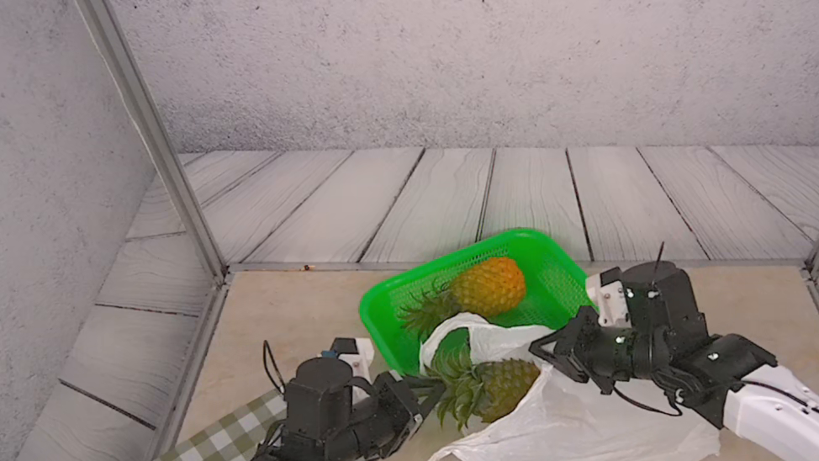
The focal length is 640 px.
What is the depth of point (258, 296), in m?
1.214
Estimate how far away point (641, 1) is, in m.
0.901
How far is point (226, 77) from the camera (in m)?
0.979
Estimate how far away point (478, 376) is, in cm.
81.9
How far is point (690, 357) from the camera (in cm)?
60.1
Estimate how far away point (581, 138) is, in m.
1.072
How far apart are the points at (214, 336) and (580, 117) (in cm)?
75.1
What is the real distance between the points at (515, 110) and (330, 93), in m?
0.296
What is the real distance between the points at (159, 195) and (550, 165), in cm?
67.3
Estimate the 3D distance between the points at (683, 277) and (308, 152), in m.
0.722
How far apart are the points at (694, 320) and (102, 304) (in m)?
0.804
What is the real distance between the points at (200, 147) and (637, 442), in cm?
84.8
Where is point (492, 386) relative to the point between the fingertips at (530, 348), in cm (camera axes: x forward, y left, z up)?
2.6, 4.7, -5.1
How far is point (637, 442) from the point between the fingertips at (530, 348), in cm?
18.4
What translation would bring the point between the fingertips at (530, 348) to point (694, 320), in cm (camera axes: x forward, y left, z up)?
-16.8, -15.2, 3.7
